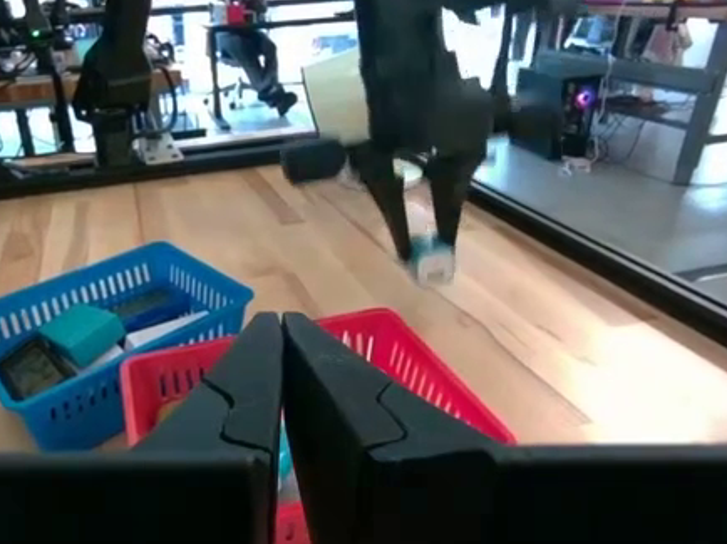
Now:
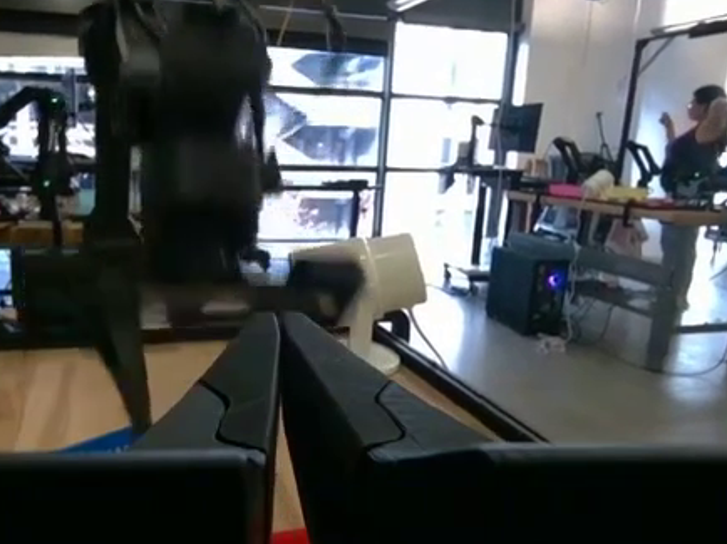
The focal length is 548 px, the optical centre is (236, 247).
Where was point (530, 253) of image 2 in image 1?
[559, 72]
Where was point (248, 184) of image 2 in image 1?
moved
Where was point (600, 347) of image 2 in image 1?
[627, 164]
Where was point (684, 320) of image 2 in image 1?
[720, 129]
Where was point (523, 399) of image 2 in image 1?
hidden
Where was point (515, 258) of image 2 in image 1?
[542, 79]
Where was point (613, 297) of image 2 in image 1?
[646, 111]
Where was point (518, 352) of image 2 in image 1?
[541, 176]
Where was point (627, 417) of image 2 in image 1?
[649, 231]
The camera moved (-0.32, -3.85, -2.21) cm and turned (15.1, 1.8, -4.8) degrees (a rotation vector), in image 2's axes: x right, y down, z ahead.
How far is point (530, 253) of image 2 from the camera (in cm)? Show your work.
Match in image 1: (559, 72)
Lens distortion: small
Without the rotation = (559, 72) rotated by (-15.1, -1.8, 4.8) degrees = (531, 248)
Disparity in y = 248 − 253 = -5 px, too small to triangulate
Depth ≈ 331.5 cm
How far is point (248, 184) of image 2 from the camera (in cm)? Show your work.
Match in image 1: it moved, so can't triangulate
Depth ≈ 26.1 cm
